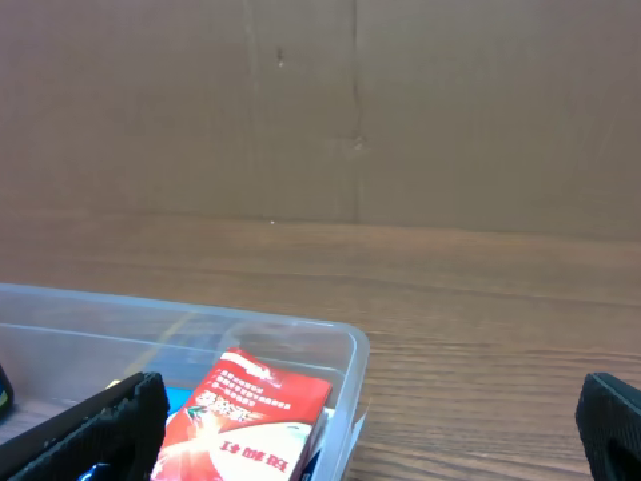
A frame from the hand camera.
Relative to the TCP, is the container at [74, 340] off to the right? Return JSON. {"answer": false}
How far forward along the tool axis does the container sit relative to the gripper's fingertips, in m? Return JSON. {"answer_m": 0.180}
